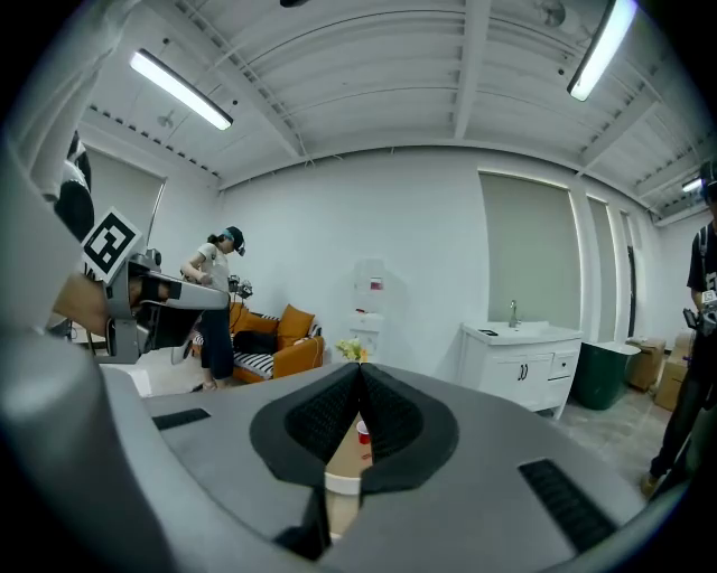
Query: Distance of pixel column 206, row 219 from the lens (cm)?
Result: 235.6 cm
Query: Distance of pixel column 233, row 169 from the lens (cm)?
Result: 221.6 cm
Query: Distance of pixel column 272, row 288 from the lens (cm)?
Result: 201.3 cm
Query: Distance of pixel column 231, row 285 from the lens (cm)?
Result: 129.8 cm
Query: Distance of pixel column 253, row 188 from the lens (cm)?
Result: 231.5 cm
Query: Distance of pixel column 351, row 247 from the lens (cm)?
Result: 177.3 cm
